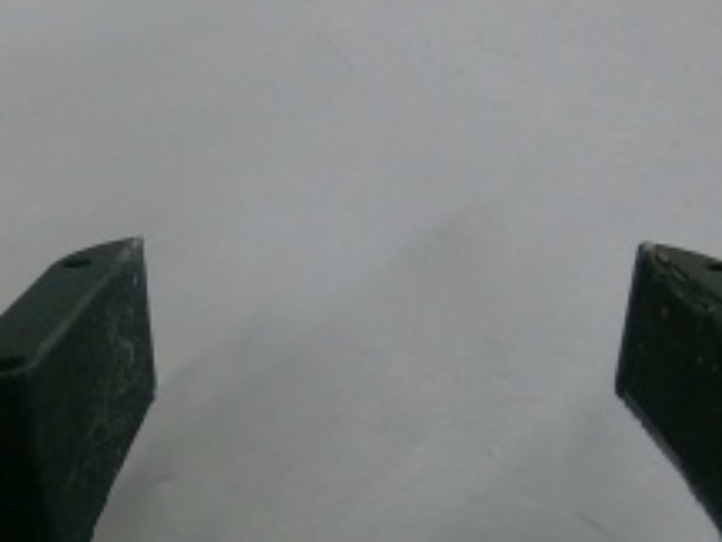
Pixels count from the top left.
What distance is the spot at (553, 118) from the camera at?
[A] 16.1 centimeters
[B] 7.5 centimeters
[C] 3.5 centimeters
A
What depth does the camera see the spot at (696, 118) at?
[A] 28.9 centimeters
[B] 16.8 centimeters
B
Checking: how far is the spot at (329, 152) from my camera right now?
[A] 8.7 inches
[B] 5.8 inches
B
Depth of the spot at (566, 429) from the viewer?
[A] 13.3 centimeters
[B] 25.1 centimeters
A
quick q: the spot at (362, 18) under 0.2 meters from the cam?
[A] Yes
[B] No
A
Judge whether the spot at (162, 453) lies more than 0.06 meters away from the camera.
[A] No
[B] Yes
B
